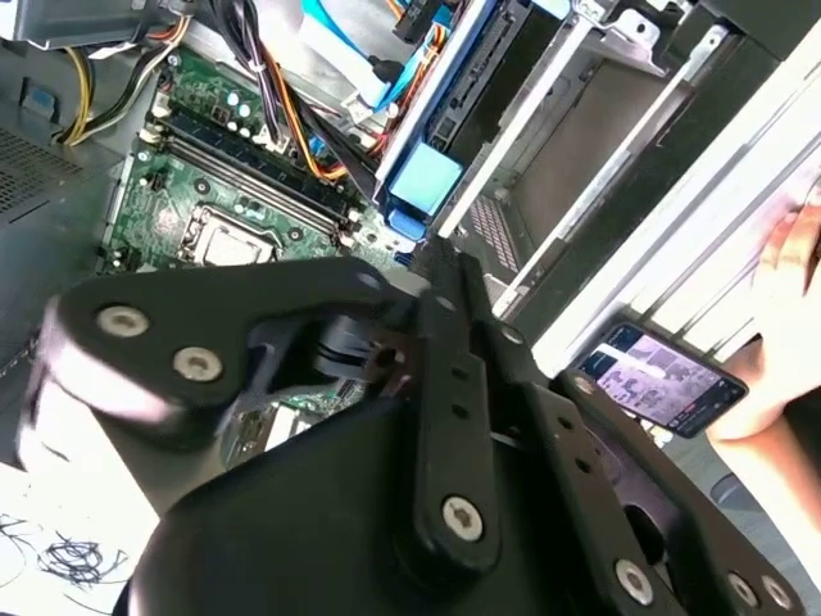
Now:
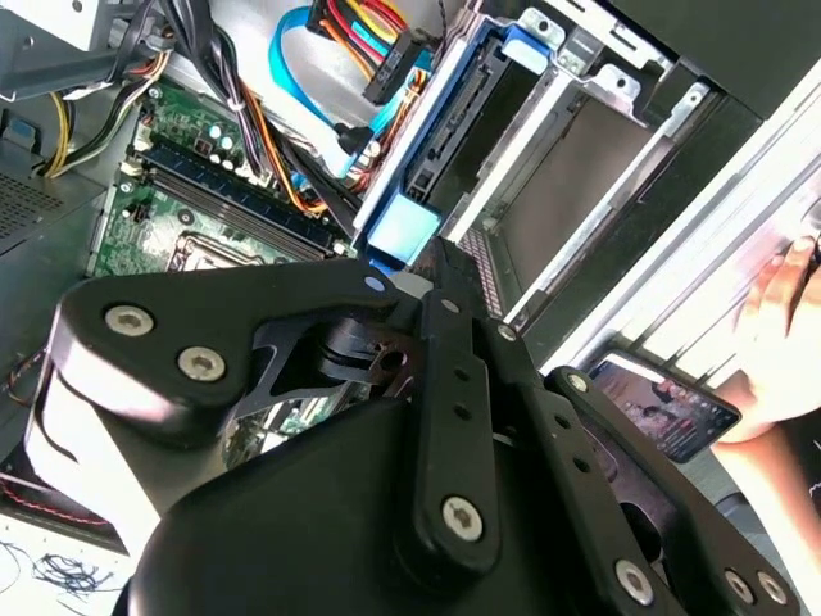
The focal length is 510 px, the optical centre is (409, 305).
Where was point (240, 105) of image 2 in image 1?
[261, 67]
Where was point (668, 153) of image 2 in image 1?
[686, 98]
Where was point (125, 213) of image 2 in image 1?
[142, 182]
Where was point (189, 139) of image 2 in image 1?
[206, 107]
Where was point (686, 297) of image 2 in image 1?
[695, 268]
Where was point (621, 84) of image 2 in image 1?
[641, 29]
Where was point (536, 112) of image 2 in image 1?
[557, 60]
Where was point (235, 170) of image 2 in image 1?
[252, 137]
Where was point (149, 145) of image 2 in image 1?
[168, 111]
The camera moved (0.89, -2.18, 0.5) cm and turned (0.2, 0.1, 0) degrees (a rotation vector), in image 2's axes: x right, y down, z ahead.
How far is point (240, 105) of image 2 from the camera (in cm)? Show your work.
Same point in image 1: (261, 67)
Lens distortion: small
With the camera's turn undone = (261, 67) rotated by (-0.2, -0.1, 0) degrees = (260, 69)
Parallax in y = 69 - 105 = -36 px
Pixels from centre = 69 - 305 = -236 px
Depth = (focal length * move down - pixels from centre * move ahead) / parallax = (510 * (-2.18) - (-236) * 0.5) / (-36) = (-1111.8 - (-118)) / (-36) = -993.8 / (-36) = 27.6 cm
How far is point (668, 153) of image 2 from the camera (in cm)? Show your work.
Same point in image 1: (686, 98)
Lens distortion: small
With the camera's turn undone = (686, 98) rotated by (-0.2, -0.1, 0) degrees = (684, 100)
Parallax in y = 100 - 153 = -53 px
Pixels from centre = 100 - 305 = -205 px
Depth = (focal length * move down - pixels from centre * move ahead) / parallax = (510 * (-2.18) - (-205) * 0.5) / (-53) = (-1111.8 - (-102.5)) / (-53) = -1009.3 / (-53) = 19.0 cm
